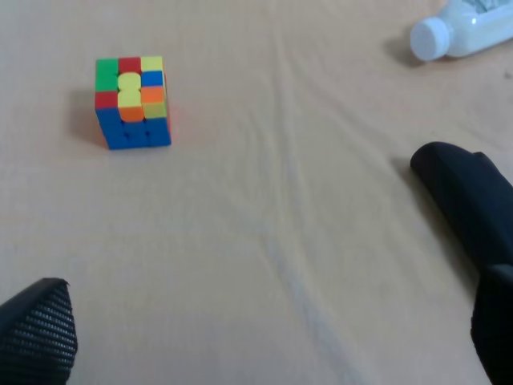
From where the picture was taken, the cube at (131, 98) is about 0.405 m away.
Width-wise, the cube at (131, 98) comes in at 0.058 m.
